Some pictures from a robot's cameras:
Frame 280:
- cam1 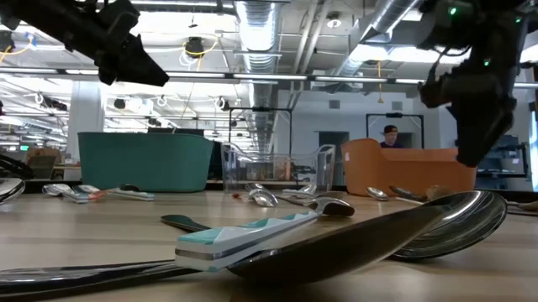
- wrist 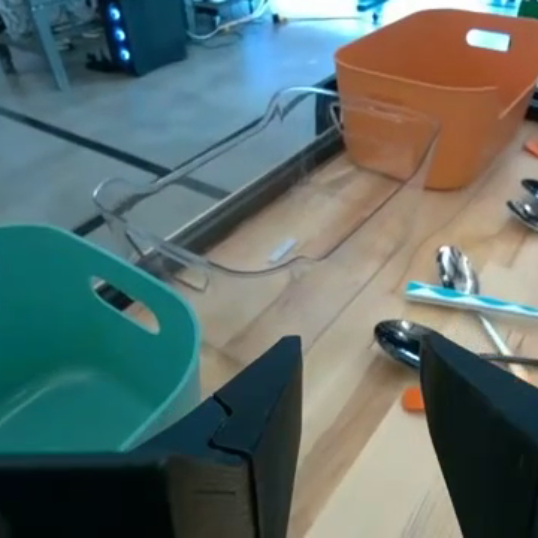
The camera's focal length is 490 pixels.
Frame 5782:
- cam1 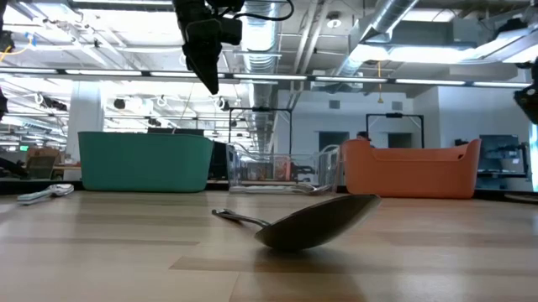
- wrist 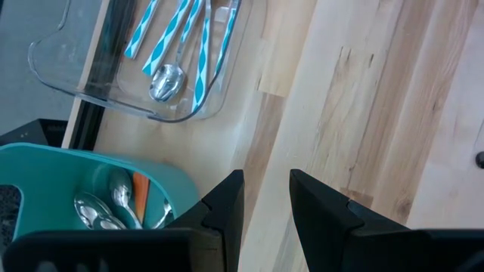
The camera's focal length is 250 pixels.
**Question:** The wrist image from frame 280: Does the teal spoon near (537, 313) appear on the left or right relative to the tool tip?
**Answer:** right

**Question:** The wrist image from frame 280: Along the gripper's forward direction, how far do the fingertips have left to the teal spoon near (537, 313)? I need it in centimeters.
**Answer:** 24.7

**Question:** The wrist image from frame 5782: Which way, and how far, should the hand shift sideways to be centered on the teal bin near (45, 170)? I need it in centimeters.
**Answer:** left 22.0

